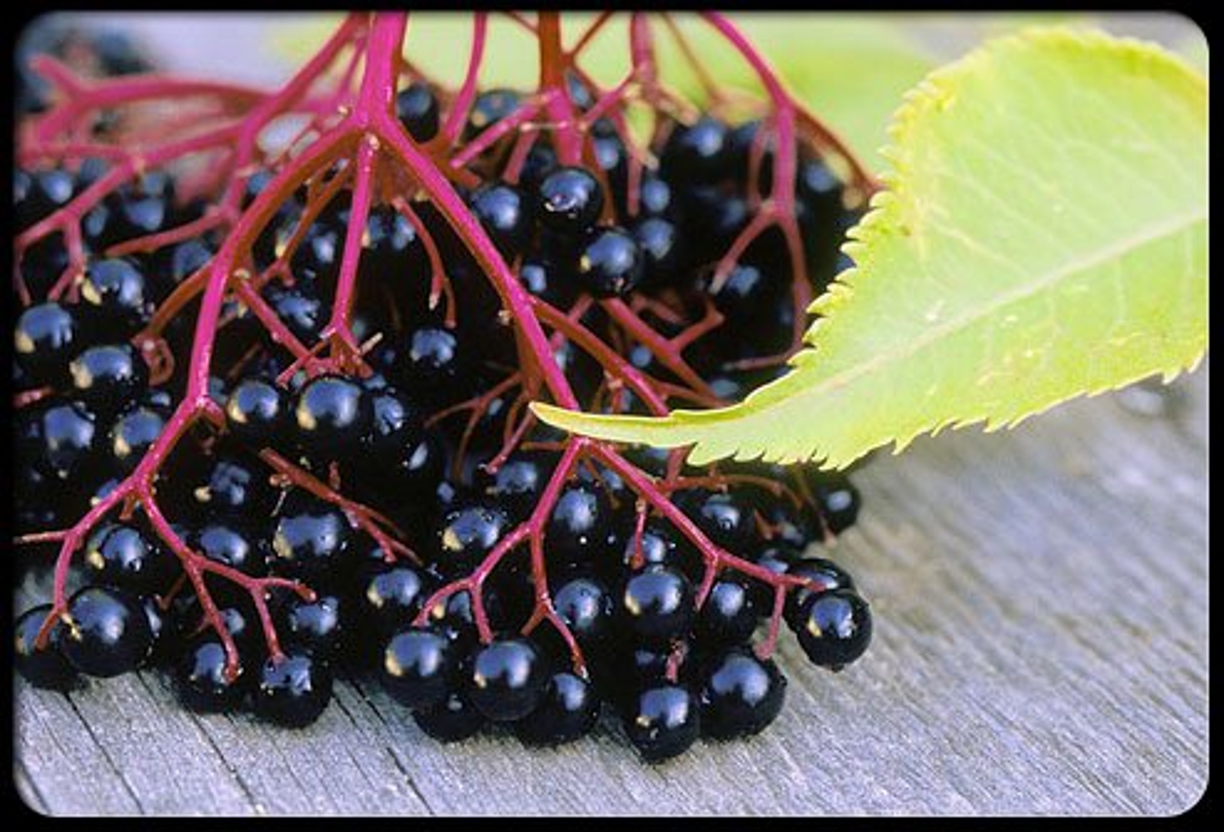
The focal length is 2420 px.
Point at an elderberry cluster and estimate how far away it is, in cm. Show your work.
Location: (430, 448)
Endpoints: (21, 440), (847, 478)
Apparent span = sqrt((847 - 21)**2 + (478 - 440)**2) = 827 px
True span ~ 5.8 cm
Depth = focal length * true span / apparent span = 2420 * 5.8 / 827 = 17.0 cm
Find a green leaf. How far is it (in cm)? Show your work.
Location: (996, 259)
Endpoints: (698, 463), (1205, 95)
Apparent span = sqrt((1205 - 698)**2 + (463 - 95)**2) = 626 px
True span ~ 4.2 cm
Depth = focal length * true span / apparent span = 2420 * 4.2 / 626 = 16.2 cm
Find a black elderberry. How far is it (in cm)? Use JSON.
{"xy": [105, 632], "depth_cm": 16.2}
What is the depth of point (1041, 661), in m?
0.18
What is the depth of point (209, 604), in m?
0.16
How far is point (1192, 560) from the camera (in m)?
0.20
